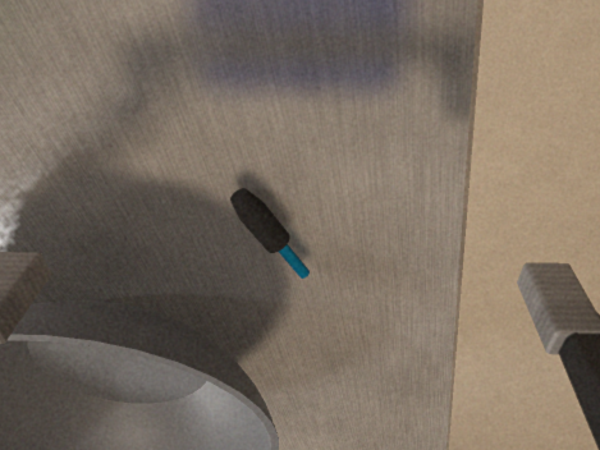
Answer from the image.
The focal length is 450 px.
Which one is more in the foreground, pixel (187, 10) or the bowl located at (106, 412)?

Pixel (187, 10).

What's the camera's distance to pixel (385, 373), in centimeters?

21.0 centimeters.

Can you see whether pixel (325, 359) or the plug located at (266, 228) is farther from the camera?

Pixel (325, 359).

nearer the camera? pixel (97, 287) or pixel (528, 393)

Pixel (97, 287).

